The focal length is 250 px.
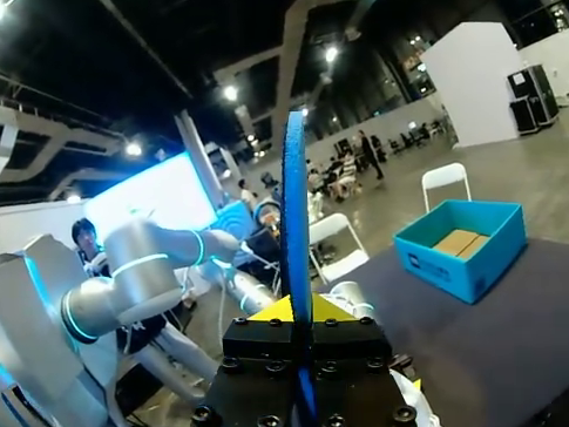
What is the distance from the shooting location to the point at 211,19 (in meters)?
3.649

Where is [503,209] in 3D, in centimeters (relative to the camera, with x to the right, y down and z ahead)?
(66.2, -0.5, 53.0)

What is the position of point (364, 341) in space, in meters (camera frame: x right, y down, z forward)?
(0.027, 0.045, 0.075)

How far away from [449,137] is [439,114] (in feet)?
2.645

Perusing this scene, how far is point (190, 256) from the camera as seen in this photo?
0.561 meters

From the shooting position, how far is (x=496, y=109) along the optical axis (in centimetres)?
331.7

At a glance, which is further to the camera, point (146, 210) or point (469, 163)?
point (469, 163)

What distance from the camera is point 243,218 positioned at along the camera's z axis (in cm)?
320.7

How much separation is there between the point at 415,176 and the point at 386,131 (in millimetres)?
2338

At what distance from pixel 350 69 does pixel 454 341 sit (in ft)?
25.485

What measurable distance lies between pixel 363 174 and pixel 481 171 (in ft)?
12.279

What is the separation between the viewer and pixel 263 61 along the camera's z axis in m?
5.328

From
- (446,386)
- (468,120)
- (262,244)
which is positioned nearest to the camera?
(446,386)

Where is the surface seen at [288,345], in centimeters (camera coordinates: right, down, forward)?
(0.0, 4.5, 7.6)

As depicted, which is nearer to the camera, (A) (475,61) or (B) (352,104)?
(A) (475,61)

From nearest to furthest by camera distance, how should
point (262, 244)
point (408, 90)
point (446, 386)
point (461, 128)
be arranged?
point (446, 386) < point (262, 244) < point (461, 128) < point (408, 90)

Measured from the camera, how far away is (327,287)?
3.334 ft

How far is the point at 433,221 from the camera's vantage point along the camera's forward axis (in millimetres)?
813

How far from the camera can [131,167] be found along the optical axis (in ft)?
18.288

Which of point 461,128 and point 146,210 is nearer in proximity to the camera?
point 146,210

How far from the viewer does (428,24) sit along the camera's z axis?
4.145m

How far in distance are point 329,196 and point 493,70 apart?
522.7 cm

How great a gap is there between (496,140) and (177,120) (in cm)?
761.2
